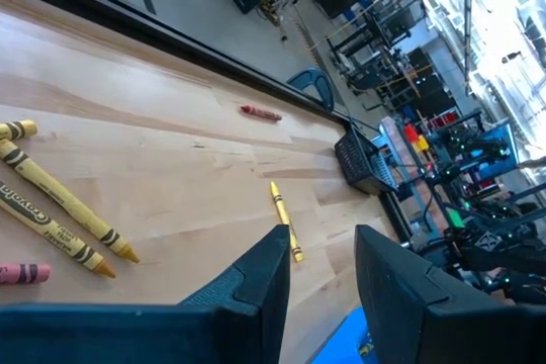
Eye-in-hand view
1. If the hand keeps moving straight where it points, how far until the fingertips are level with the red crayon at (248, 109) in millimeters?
322mm
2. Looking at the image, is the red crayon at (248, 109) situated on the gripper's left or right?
Left
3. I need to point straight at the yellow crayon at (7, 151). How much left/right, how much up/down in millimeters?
157mm left, 15mm up
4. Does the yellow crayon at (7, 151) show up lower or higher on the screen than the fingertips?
Higher
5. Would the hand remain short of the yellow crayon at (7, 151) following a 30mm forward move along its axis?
Yes
